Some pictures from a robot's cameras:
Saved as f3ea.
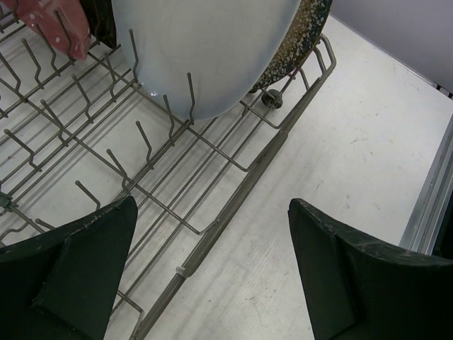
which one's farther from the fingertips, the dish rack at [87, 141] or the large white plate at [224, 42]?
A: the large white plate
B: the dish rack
B

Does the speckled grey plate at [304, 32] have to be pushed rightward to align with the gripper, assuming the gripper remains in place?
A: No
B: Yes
A

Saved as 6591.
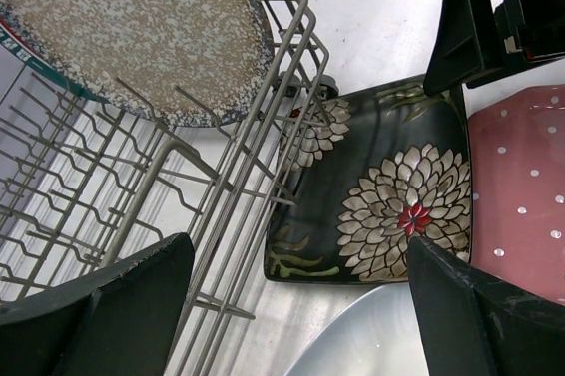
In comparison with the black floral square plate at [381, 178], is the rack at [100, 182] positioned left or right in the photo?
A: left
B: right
A

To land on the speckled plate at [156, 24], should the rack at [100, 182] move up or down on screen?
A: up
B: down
A

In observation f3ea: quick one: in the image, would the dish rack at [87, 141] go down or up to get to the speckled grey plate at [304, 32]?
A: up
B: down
A

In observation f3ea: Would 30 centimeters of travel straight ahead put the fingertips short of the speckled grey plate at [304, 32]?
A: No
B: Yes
A

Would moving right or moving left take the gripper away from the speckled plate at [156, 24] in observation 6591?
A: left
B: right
B

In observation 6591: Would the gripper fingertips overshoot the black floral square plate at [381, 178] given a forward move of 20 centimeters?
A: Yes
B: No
A

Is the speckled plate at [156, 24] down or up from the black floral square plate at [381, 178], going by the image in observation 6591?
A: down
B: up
B

